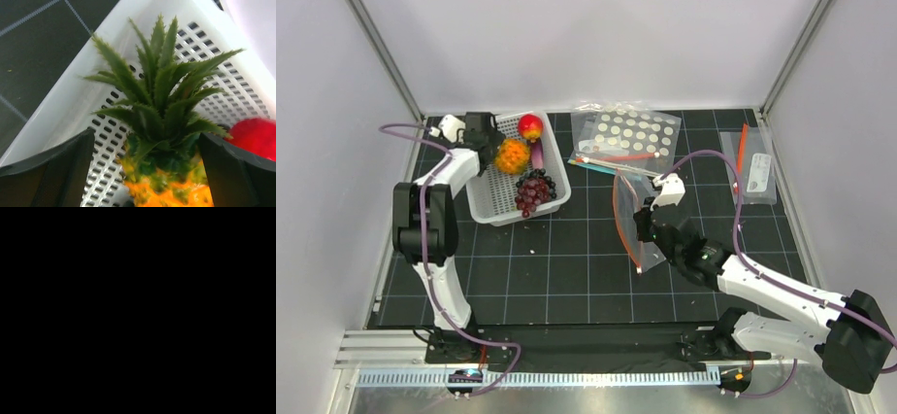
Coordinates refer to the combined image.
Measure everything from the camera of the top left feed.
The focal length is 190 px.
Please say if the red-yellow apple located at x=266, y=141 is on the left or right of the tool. Right.
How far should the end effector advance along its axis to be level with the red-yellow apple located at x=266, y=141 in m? Approximately 0.013 m.
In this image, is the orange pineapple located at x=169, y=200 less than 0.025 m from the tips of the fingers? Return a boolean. False
